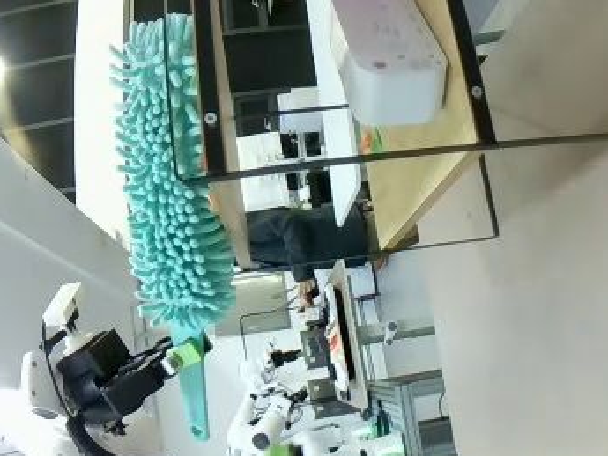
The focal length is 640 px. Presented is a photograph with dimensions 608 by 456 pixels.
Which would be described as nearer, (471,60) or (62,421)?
(471,60)

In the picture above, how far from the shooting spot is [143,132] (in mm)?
507

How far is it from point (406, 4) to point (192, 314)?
1.051 ft

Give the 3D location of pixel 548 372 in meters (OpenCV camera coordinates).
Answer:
(0.282, 0.167, 0.694)

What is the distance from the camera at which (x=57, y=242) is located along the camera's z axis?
4.039 metres

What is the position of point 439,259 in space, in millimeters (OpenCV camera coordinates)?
(242, 56, 1133)

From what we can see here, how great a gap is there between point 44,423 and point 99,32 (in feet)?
17.267

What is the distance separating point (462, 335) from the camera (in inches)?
41.00

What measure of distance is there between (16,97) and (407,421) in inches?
167.64

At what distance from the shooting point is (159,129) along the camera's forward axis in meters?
0.502

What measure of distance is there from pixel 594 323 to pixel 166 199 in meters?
0.415

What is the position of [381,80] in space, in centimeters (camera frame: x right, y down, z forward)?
(5.3, -10.5, 44.6)

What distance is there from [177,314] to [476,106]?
0.305 meters

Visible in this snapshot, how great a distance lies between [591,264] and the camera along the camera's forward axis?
0.571 metres

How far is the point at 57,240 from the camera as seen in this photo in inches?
159.03

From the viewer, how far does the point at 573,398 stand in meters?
0.634

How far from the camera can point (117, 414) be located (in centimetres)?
60.7

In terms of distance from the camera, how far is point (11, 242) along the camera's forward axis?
3442 mm

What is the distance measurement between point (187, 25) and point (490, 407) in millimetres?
721

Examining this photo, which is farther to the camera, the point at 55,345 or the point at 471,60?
the point at 55,345
